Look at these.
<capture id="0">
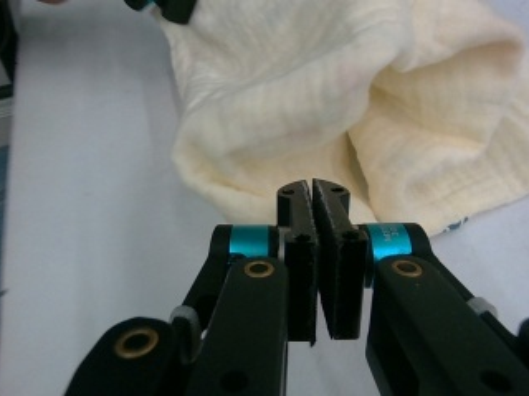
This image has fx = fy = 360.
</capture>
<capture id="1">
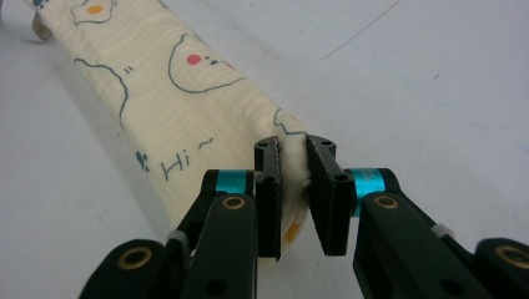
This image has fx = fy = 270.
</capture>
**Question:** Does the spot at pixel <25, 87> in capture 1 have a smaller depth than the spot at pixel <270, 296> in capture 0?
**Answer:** no

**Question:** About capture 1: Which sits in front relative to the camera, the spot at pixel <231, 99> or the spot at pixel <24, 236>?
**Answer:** spot at pixel <231, 99>

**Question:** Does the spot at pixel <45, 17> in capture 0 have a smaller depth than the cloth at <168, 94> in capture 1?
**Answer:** no

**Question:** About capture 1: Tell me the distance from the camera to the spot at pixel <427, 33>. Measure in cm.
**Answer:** 16.0

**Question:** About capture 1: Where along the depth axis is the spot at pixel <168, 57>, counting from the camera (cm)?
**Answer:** 15.3

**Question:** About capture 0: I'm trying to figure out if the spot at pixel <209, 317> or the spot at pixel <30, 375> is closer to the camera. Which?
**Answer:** spot at pixel <209, 317>

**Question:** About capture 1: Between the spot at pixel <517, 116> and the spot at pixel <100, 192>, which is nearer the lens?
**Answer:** spot at pixel <517, 116>

